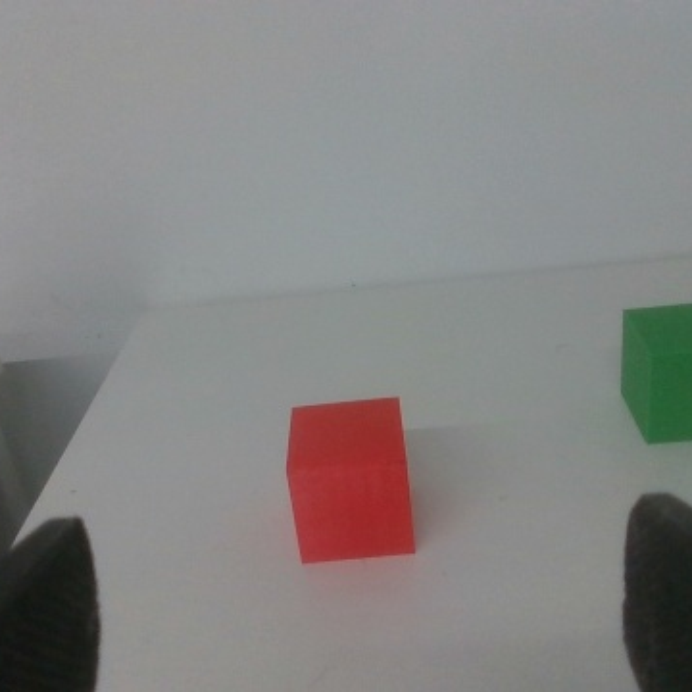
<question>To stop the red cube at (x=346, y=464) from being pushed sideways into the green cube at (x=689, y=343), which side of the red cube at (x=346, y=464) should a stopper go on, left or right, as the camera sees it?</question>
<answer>right</answer>
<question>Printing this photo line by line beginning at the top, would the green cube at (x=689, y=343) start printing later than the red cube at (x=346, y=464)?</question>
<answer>no</answer>
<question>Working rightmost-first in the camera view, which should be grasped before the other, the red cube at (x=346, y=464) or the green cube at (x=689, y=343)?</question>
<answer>the green cube</answer>
